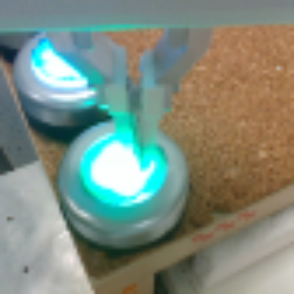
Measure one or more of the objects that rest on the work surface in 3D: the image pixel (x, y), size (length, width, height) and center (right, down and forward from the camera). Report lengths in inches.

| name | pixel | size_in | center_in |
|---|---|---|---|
| silver round push light | [113, 197] | [2.6, 2.3, 1.6] | [-0.5, 0.9, 7.6] |

